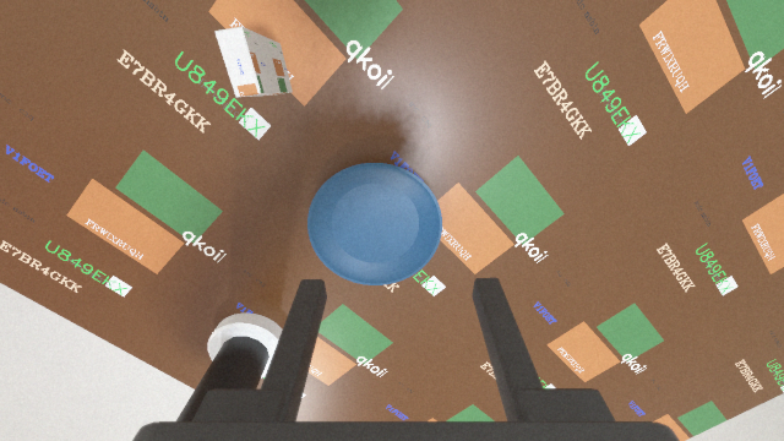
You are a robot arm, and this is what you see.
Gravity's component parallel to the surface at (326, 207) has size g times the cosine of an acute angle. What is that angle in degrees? Around 66°.
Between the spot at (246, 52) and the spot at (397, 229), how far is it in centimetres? Around 20 centimetres.
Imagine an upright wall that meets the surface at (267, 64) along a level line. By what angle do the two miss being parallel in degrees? Around 0°.
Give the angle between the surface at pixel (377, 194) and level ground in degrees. Around 0°.
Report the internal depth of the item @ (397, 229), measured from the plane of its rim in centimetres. Around 1 centimetre.
